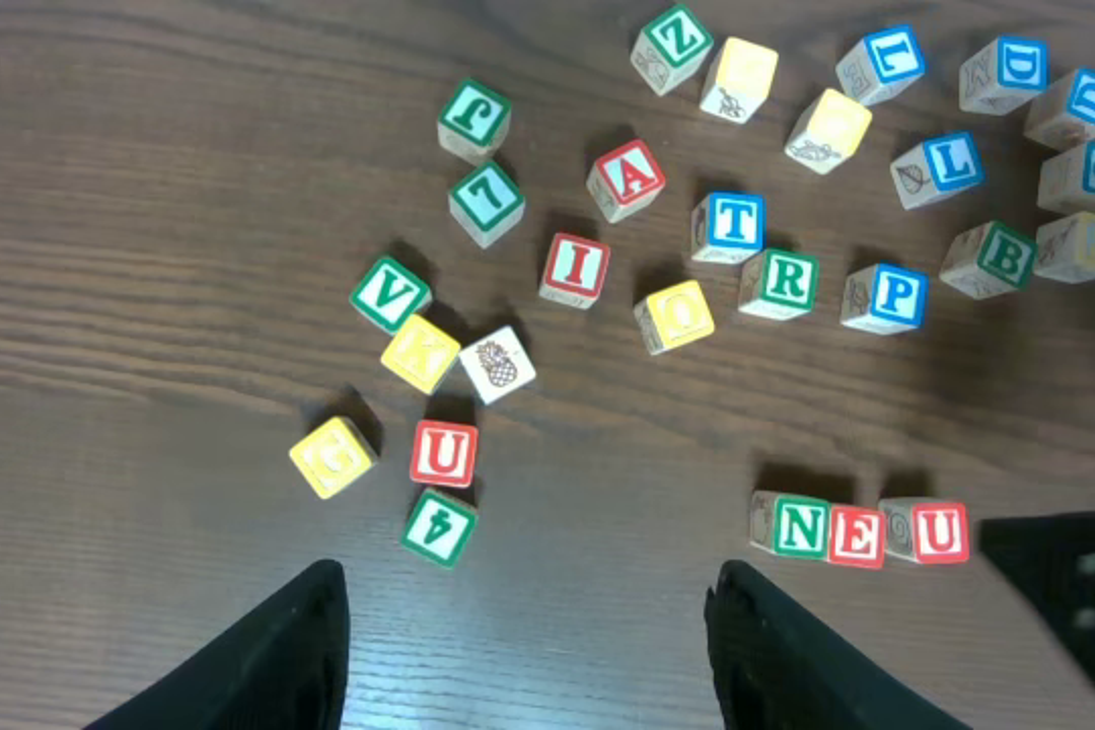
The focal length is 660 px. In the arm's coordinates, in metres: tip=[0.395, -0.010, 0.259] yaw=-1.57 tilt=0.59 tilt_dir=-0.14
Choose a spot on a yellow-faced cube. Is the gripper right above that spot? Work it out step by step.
Yellow-faced cube: pixel (422, 351)
Where the gripper would land: (474, 489)
Error right in the picture ~ -0.028 m
Error up in the picture ~ 0.069 m
Picture right, in the arm's axes = (cos(yaw), sin(yaw)) = (cos(-1.57), sin(-1.57)) = (0.001, -1.000)
Picture up, in the arm's axes = (-sin(yaw), cos(yaw)) = (1.000, 0.001)
Move = error right * picture right + error up * picture up = -0.028 * (0.001, -1.000) + 0.069 * (1.000, 0.001) = (0.069, 0.028) m
Target = tip + move = (0.395, -0.010) + (0.069, 0.028) = (0.464, 0.018) m
Distance to move = sqrt(0.069**2 + 0.028**2) = 0.074 m
Lined up (within 0.02 m)? 0.074 >= 0.02, so no
